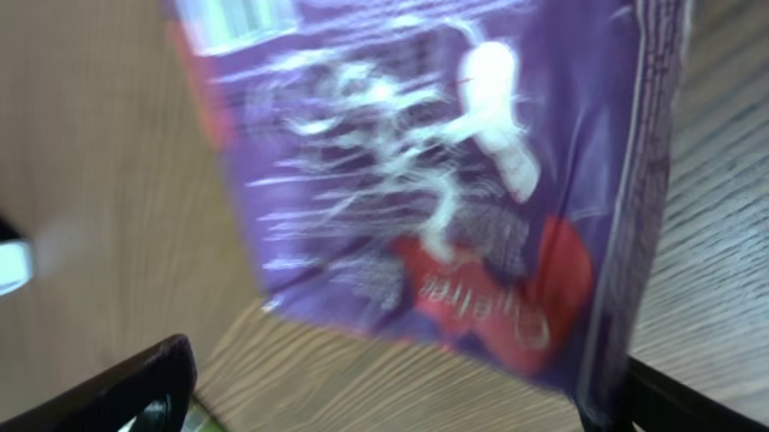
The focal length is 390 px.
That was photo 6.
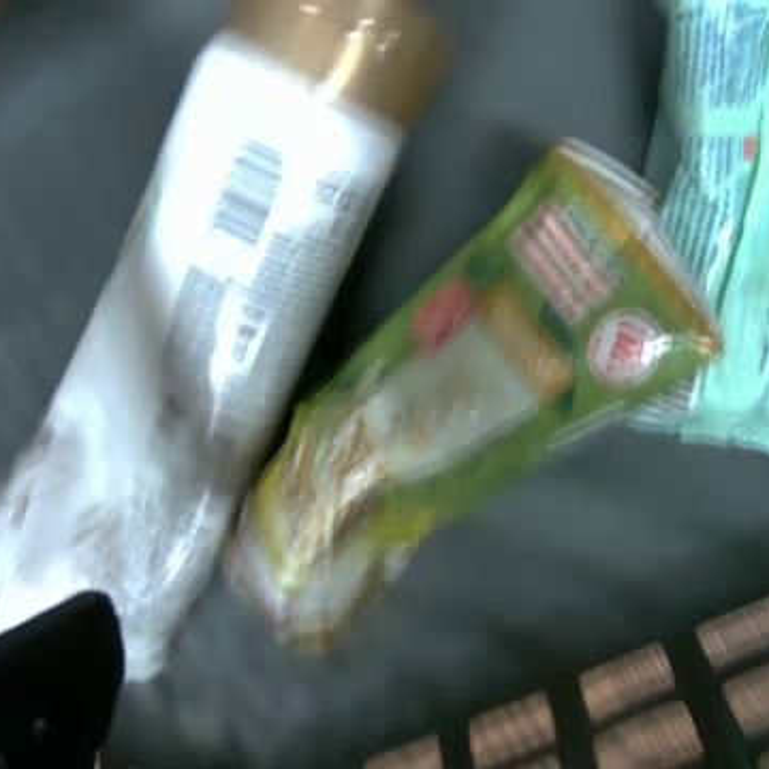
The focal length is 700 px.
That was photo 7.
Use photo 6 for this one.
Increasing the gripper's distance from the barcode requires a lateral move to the right.
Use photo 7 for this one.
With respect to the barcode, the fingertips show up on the right side of the frame.
